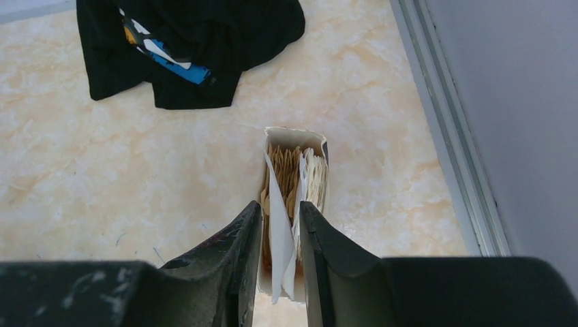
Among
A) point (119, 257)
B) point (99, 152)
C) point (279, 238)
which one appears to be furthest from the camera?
point (99, 152)

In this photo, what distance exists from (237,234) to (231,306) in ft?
0.094

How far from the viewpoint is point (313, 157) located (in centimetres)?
26.1

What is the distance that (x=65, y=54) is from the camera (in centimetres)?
41.4

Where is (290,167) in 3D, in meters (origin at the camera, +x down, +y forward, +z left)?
(0.002, 0.258, -0.001)

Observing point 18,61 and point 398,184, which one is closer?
point 398,184

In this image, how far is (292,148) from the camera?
266 mm

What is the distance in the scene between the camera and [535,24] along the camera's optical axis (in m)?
0.295

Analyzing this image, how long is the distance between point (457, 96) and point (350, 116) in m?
0.178

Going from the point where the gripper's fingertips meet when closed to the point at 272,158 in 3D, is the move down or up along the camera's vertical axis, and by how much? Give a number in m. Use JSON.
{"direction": "up", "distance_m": 0.027}

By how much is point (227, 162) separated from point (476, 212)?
0.333 metres

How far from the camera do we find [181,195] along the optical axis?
0.376m

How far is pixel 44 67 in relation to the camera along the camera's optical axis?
0.411 m

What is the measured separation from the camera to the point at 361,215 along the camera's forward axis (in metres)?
0.367

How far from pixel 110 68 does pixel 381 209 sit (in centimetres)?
40.4

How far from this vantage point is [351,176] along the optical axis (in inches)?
14.79

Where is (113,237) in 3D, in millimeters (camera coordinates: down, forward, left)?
(91, 369, 222)

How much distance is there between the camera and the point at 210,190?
1.235 ft

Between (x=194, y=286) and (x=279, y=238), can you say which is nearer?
(x=194, y=286)

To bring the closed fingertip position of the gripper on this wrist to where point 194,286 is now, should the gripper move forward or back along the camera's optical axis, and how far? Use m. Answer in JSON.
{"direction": "back", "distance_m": 0.105}

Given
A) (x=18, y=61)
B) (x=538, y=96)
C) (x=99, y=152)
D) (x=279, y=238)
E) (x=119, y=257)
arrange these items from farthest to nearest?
(x=18, y=61) → (x=99, y=152) → (x=119, y=257) → (x=538, y=96) → (x=279, y=238)

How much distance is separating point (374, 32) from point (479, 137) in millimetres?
210

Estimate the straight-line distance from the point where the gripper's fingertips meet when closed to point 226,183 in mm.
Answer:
241

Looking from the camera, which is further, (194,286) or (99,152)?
(99,152)

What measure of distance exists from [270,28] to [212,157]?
0.592 ft

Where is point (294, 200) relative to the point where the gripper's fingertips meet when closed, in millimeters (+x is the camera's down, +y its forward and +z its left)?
(10, 104, -8)

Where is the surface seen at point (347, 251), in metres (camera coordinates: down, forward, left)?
(0.024, 0.084, -0.017)
